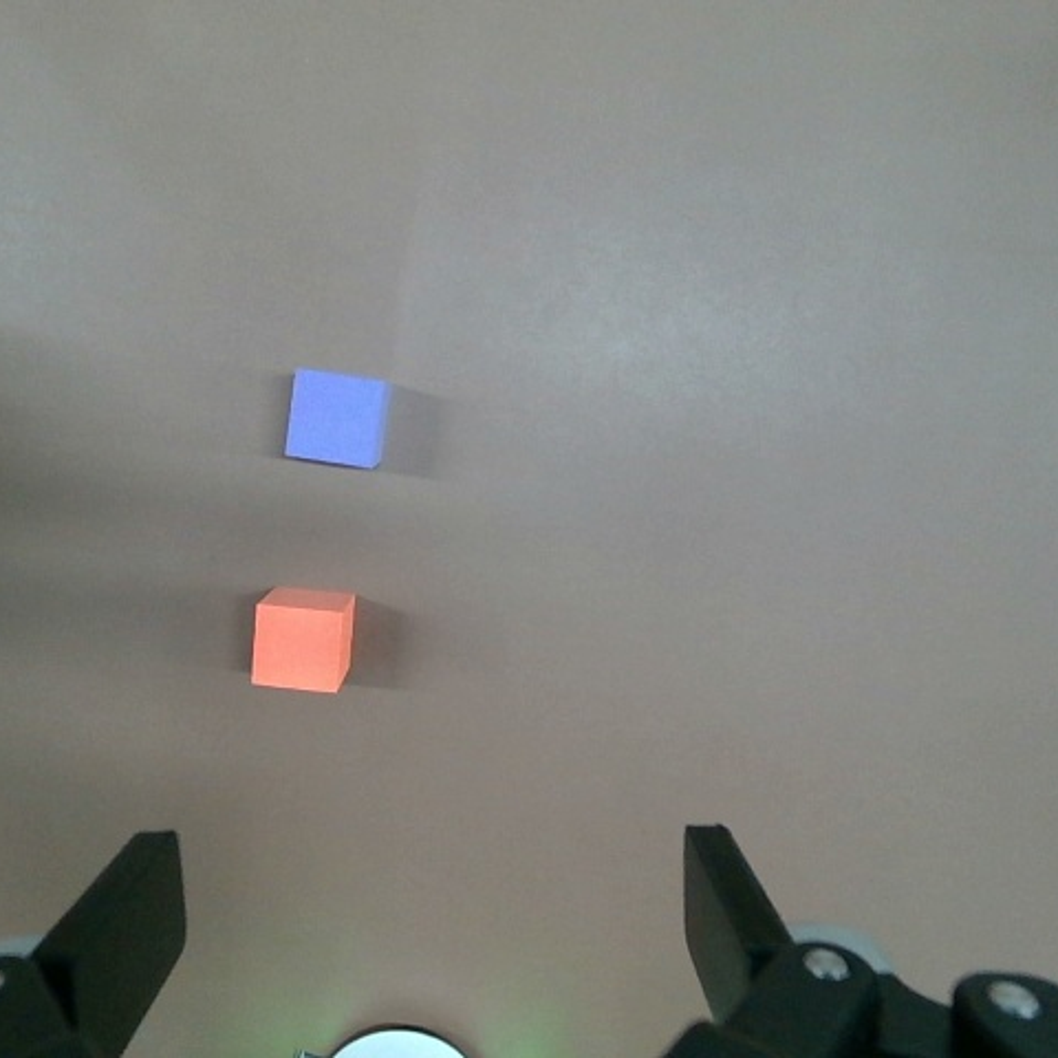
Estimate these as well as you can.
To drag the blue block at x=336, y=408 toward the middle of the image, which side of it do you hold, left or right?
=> Right
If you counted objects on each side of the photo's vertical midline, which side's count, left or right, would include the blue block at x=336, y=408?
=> Left
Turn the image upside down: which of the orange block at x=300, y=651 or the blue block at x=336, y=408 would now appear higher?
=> The orange block
